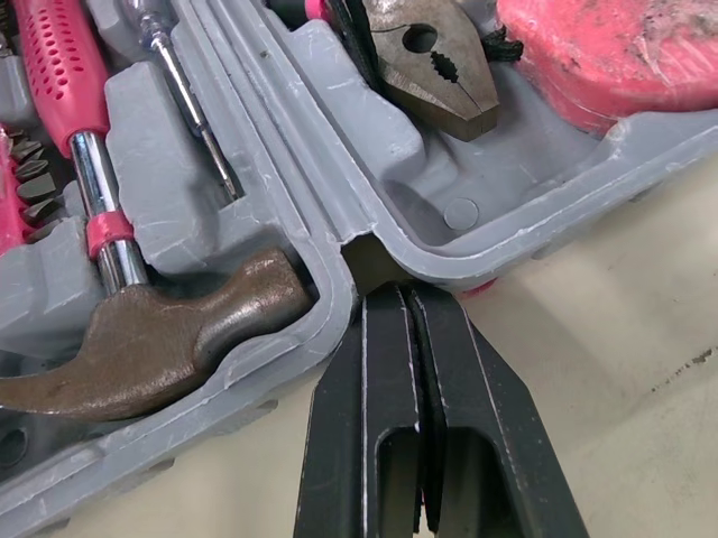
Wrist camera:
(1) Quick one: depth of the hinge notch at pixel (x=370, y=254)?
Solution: 9.2 cm.
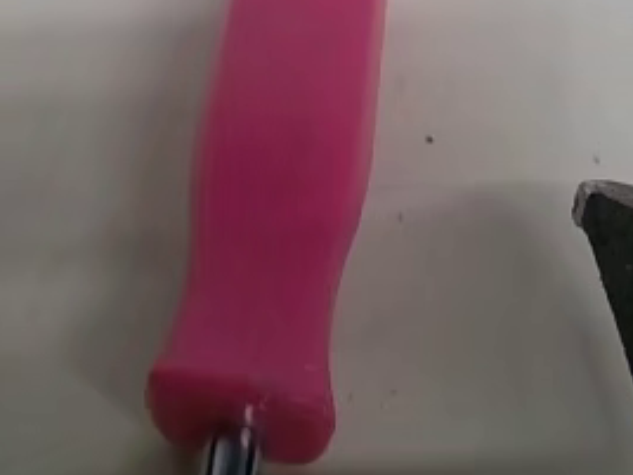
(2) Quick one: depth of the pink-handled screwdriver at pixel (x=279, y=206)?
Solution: 9.5 cm.
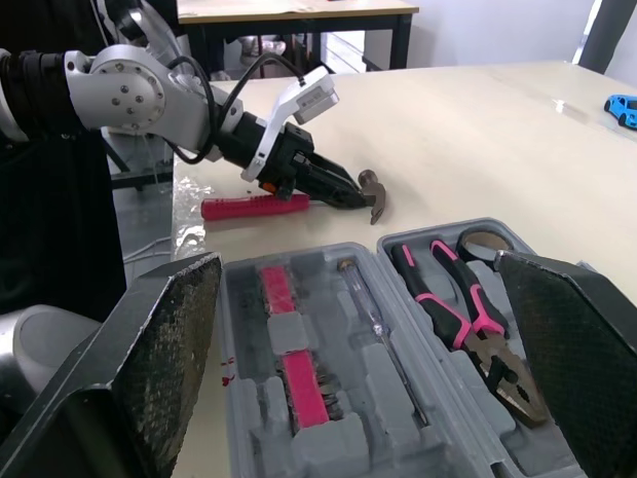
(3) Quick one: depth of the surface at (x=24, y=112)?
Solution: 28.9 cm.
